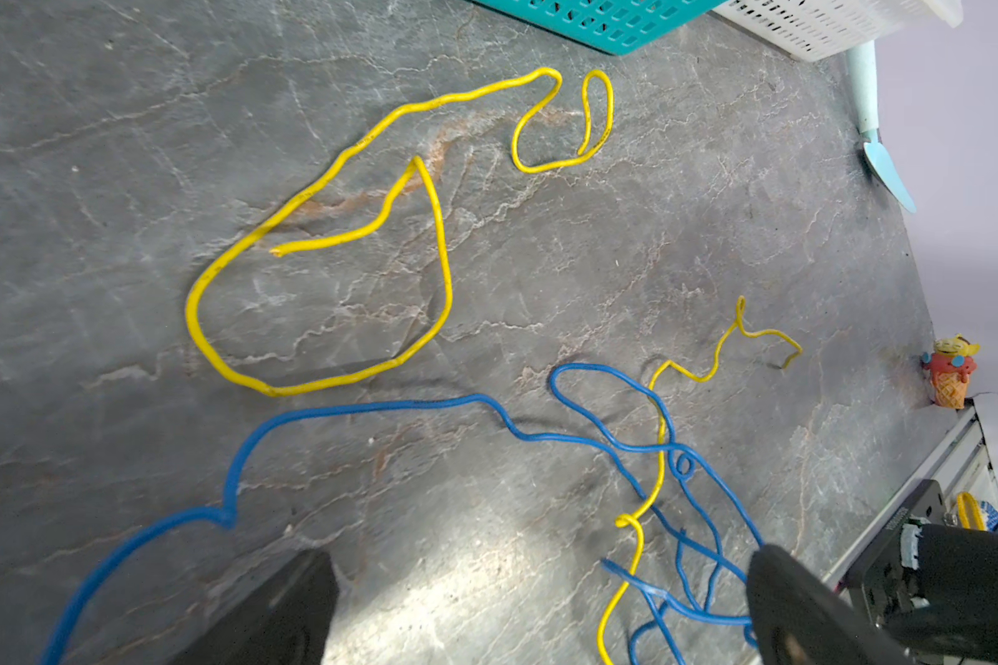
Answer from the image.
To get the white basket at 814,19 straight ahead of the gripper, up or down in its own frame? up
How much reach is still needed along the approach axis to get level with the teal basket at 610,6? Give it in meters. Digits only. 0.192
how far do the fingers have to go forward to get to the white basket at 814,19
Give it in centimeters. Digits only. 34.1
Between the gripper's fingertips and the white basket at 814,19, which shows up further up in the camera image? the white basket at 814,19
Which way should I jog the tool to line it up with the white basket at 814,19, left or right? right
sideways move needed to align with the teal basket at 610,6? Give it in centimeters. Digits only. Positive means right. +4.1
